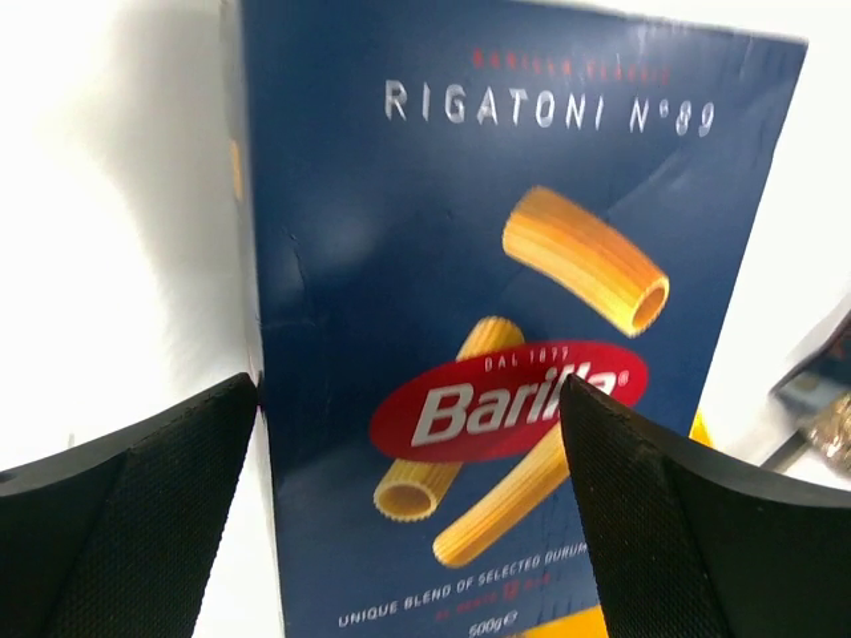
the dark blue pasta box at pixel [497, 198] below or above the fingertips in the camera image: above
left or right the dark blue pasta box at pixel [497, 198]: right
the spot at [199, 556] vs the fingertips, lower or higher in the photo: lower
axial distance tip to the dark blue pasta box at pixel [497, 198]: 0.4 inches
